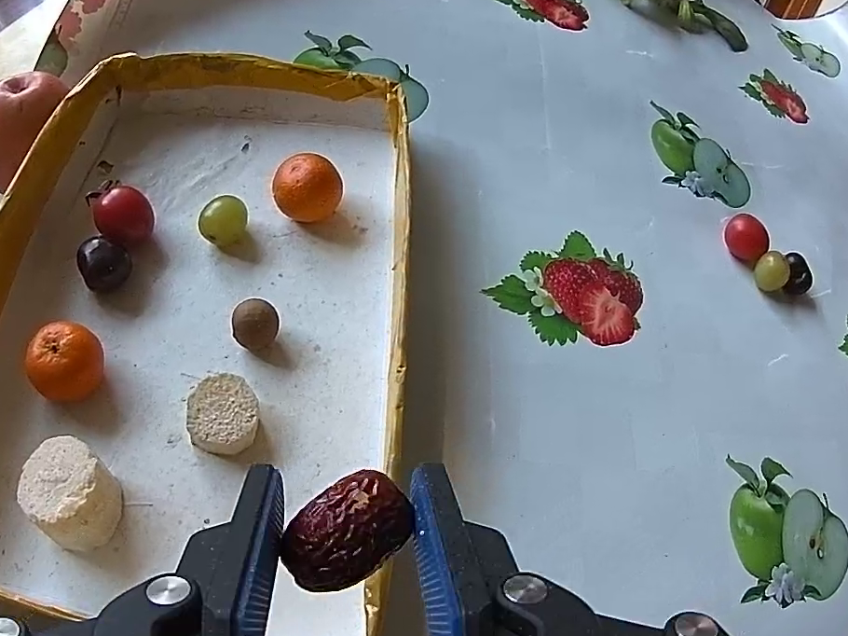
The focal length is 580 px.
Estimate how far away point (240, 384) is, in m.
0.231
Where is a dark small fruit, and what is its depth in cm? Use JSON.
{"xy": [799, 273], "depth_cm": 28.3}
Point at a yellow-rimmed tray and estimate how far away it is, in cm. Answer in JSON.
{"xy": [400, 280], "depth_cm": 23.7}
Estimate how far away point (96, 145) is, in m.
0.309
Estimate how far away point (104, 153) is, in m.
0.315
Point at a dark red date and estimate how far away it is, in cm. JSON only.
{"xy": [347, 543], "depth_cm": 10.7}
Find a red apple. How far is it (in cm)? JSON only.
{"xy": [11, 136], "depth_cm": 26.2}
